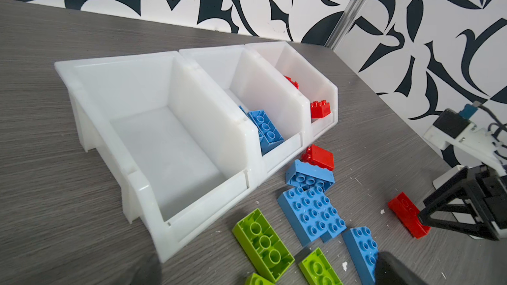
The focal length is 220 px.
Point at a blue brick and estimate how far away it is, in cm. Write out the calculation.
Position in the image: (306, 175)
Edge pixels: (287, 170), (332, 185)
Apparent size = √((332 - 287)² + (185 - 170)²) = 47 px
Actual size ≈ 7.1 cm
Distance = focal length · actual size / apparent size = 220 · 7.1 / 47 = 33.2 cm
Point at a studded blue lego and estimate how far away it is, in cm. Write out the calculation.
Position in the image: (361, 244)
Edge pixels: (353, 261), (378, 251)
Apparent size = √((378 - 353)² + (261 - 251)²) = 27 px
Actual size ≈ 3.5 cm
Distance = focal length · actual size / apparent size = 220 · 3.5 / 27 = 28.5 cm
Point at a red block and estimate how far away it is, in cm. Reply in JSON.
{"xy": [401, 204], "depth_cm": 36.6}
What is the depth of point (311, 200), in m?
0.294
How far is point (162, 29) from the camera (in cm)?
46.2
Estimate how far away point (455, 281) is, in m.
0.336
